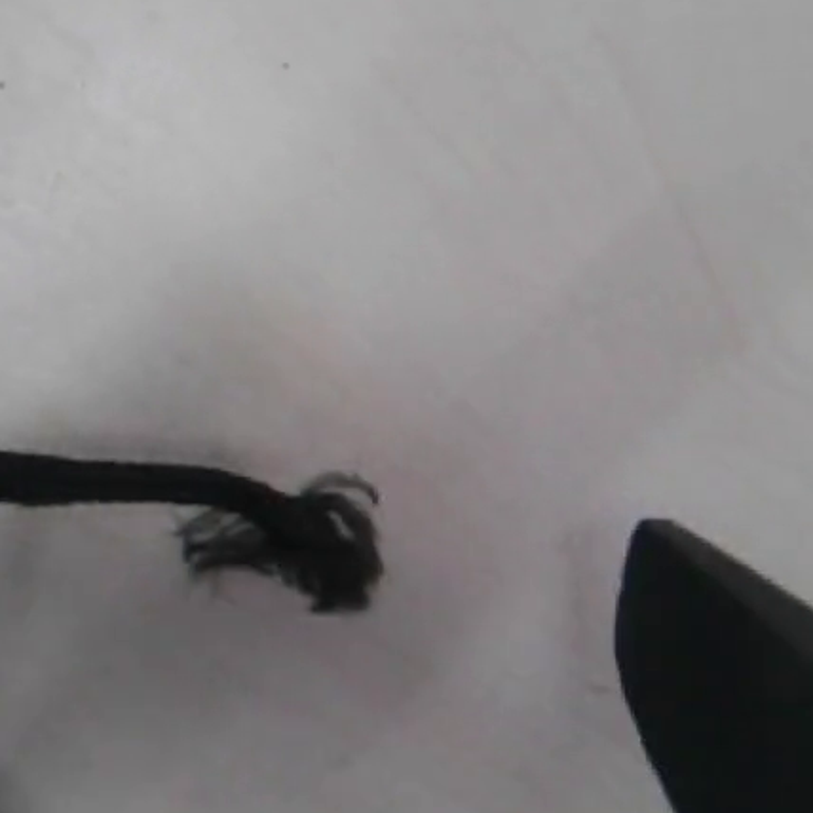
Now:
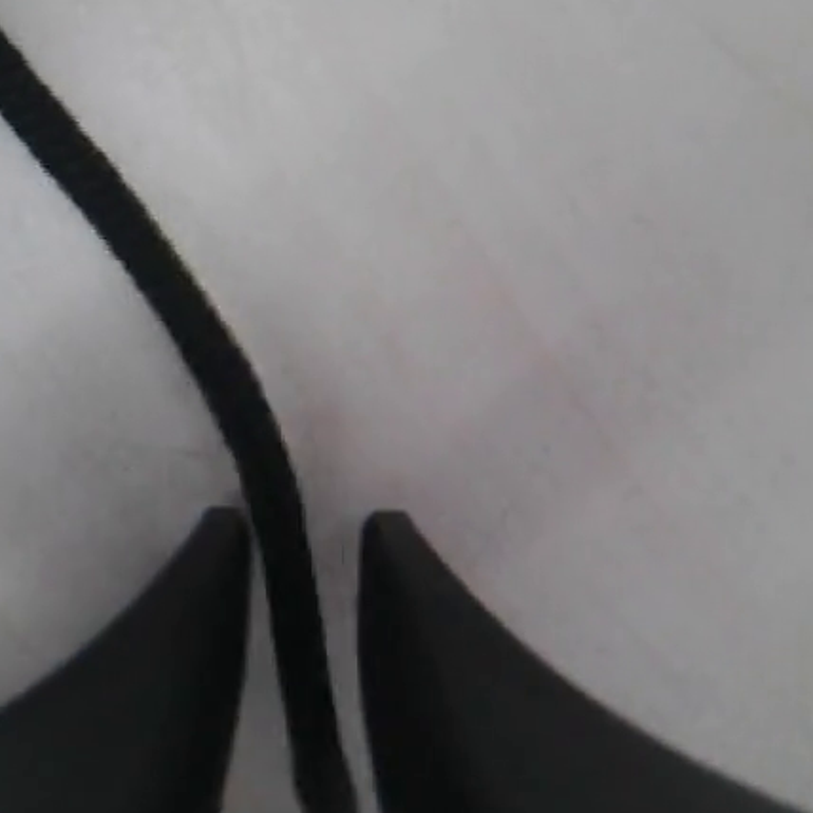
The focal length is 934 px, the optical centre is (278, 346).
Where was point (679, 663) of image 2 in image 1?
out of view
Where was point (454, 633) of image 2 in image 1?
on the gripper
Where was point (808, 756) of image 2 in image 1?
out of view
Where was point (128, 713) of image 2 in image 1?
on the gripper
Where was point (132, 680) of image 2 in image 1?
on the gripper
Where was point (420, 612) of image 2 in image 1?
on the gripper
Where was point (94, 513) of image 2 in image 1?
out of view
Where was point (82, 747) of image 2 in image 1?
on the gripper
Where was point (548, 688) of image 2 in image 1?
on the gripper
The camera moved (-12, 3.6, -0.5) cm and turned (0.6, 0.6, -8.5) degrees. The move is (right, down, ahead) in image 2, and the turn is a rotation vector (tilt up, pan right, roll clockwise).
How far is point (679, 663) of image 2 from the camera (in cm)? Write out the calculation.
In image 1: out of view, so can't triangulate
Depth by eye ≈ 13.9 cm
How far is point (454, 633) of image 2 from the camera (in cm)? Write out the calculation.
In image 1: it moves with the camera, so can't triangulate
Depth by eye ≈ 8.6 cm
